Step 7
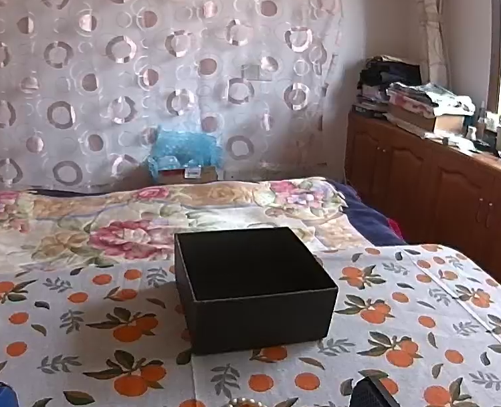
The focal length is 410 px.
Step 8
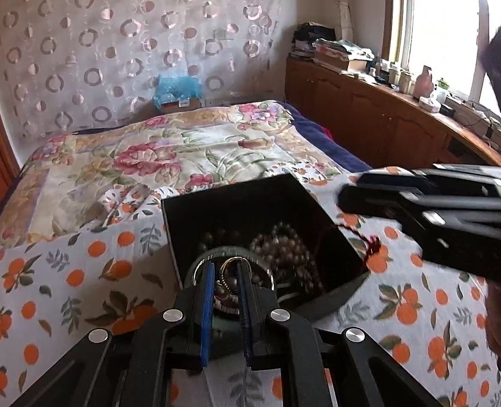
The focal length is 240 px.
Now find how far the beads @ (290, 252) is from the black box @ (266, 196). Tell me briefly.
Estimated: 6 cm.

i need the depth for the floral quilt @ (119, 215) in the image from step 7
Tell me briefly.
About 134 cm from the camera.

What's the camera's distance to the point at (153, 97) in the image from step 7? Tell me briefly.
210 cm or so.

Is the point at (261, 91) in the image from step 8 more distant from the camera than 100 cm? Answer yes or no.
Yes.

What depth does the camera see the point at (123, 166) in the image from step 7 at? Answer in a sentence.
It's about 216 cm away.

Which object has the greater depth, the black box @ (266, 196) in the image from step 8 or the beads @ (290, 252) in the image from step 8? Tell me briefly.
Farther: the black box

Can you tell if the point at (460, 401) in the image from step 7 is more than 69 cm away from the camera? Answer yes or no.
No.

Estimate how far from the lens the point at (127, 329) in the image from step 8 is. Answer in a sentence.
The point at (127, 329) in the image from step 8 sits about 16 cm away.

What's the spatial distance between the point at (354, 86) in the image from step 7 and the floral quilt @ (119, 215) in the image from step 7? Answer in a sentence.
They're about 167 cm apart.

